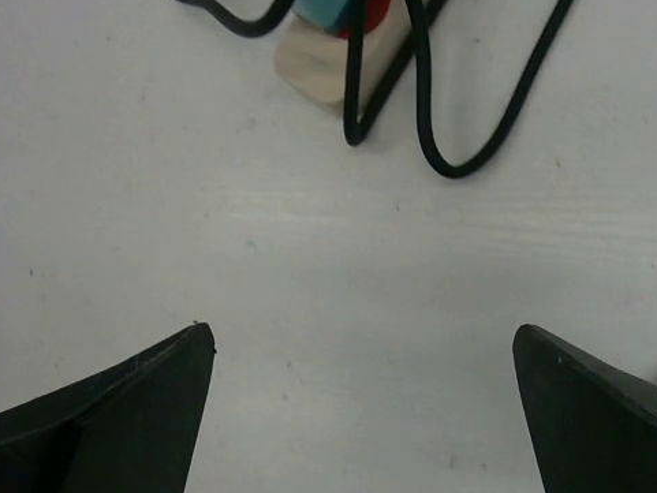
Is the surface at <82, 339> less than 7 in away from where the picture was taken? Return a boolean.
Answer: false
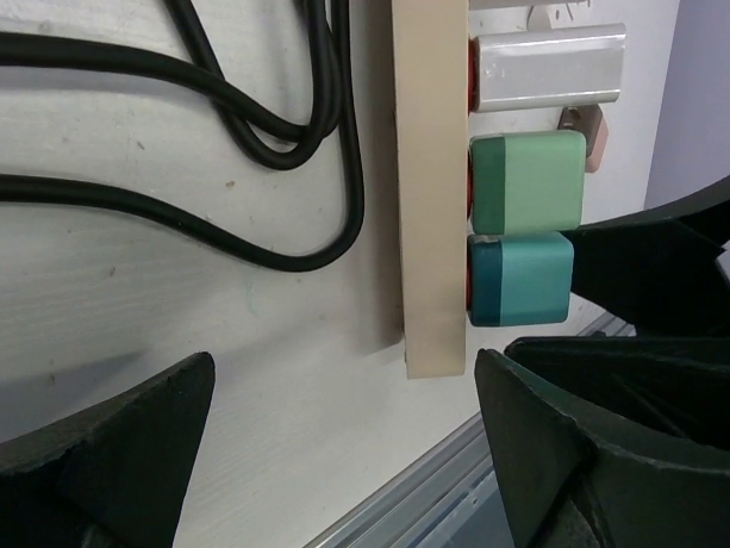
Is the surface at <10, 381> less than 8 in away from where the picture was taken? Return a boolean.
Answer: true
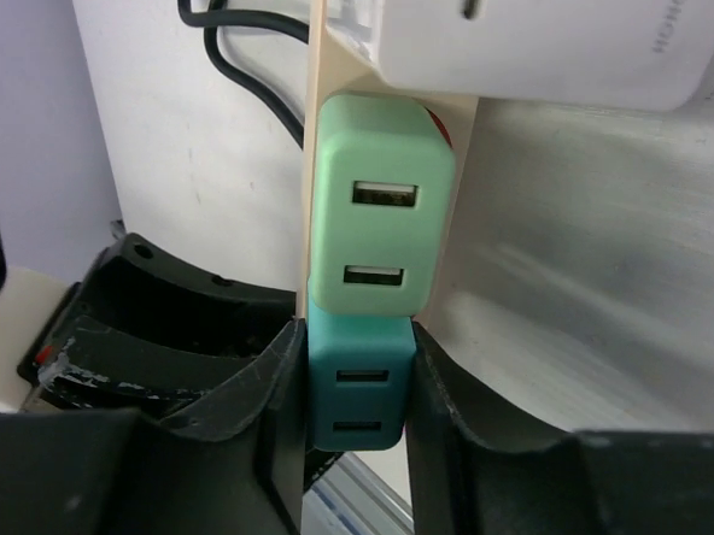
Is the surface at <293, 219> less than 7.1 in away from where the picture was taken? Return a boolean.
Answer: false
